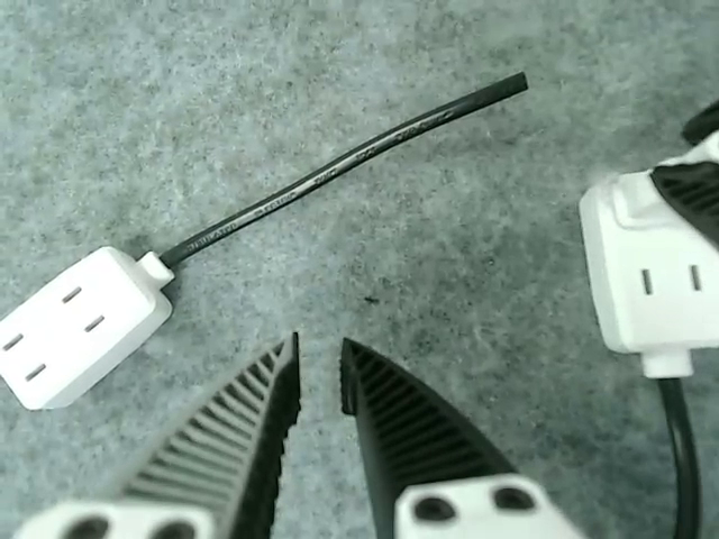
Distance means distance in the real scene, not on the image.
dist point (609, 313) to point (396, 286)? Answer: 0.062 m
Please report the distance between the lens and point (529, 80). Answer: 0.167 m
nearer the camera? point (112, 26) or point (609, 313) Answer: point (609, 313)
